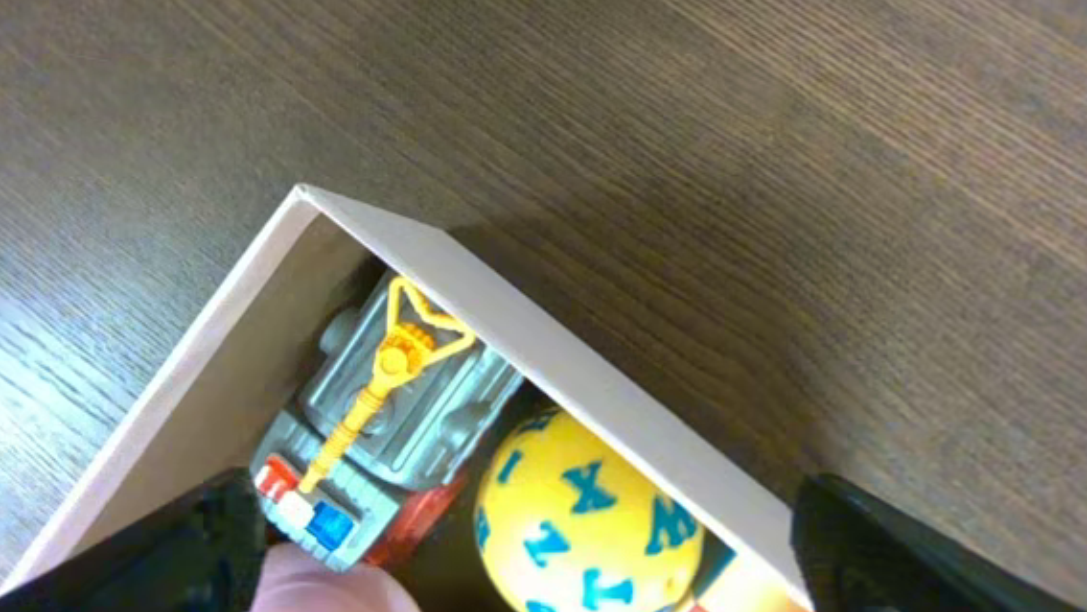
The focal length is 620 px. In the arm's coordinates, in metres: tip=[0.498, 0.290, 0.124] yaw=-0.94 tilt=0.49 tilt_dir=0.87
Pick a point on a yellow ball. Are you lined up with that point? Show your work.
Yellow ball: at (589, 543)
Spot straight below the gripper: (570, 416)
Error right in the image: about 0.005 m
Error up in the image: about -0.029 m
Image right, in the arm's axes = (cos(yaw), sin(yaw)) = (cos(-0.94), sin(-0.94)) = (0.590, -0.808)
Image up, in the arm's axes = (-sin(yaw), cos(yaw)) = (0.808, 0.590)
Move = error right * image right + error up * image up = 0.005 * (0.590, -0.808) + (-0.029) * (0.808, 0.590) = (-0.020, -0.021) m
New position = tip + move = (0.498, 0.290) + (-0.020, -0.021) = (0.478, 0.269) m
Distance to move = sqrt((-0.020)^2 + (-0.021)^2) = 0.029 m
Lined up (within 0.02 m)? 0.029 >= 0.02, so no
